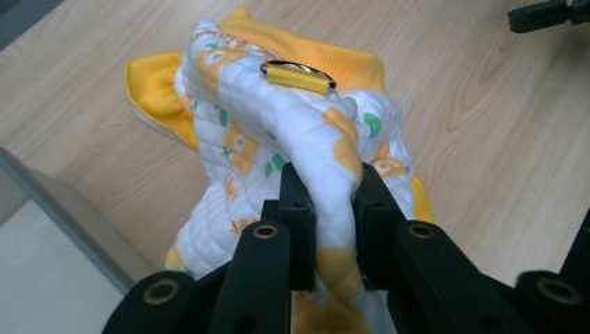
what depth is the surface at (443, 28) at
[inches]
13.1in
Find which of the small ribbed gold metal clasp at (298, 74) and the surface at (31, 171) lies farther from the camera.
the surface at (31, 171)
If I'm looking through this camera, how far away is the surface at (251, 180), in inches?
5.3in
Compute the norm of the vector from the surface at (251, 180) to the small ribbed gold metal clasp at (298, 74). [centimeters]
5.4cm
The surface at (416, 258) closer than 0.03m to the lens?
no
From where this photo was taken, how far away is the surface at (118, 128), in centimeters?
30.9cm
